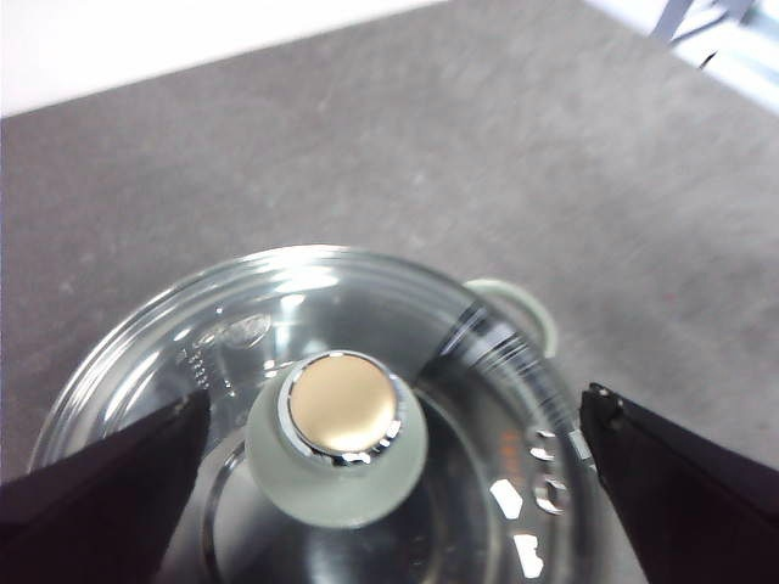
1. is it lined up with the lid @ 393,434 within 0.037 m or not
nope
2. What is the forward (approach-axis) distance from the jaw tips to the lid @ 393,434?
about 0.059 m
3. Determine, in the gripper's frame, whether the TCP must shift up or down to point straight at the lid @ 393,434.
down
